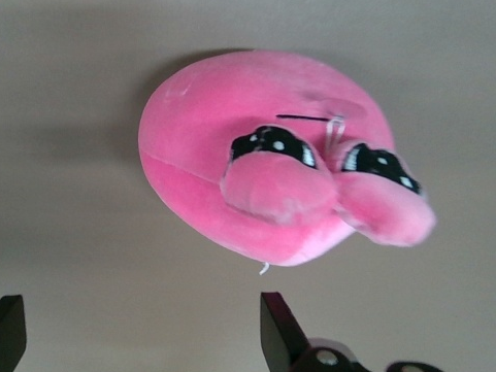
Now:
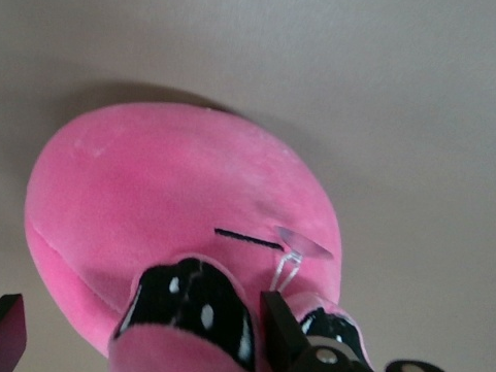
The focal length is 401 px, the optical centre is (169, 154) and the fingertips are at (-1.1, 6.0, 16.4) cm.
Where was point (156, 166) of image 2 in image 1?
[225, 87]
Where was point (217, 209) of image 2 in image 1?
[274, 103]
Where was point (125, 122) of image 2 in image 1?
[196, 70]
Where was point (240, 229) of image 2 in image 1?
[294, 112]
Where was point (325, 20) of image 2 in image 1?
out of view
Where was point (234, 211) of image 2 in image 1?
[287, 102]
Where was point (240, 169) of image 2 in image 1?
[286, 77]
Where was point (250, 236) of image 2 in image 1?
[302, 115]
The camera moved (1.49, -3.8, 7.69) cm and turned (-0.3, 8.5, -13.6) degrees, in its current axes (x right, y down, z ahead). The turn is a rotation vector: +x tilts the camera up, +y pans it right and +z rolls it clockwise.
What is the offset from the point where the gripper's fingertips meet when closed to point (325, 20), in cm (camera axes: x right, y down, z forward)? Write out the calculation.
Match in image 1: out of view, so can't triangulate
Depth by eye ≈ 24.5 cm
Right of the camera = (x − centre x) × depth ÷ focal length = (325 − 169) × 24.5 ÷ 401 = 9.5 cm
Down from the camera = (y − centre y) × depth ÷ focal length = (20 − 154) × 24.5 ÷ 401 = -8.2 cm
From the fingertips = (right, down, depth) − fingertips = (9.5, -8.2, 24.5) − (-1.1, 6.0, 16.4) = (10.6, -14.2, 8.1) cm
Between the fingers? no
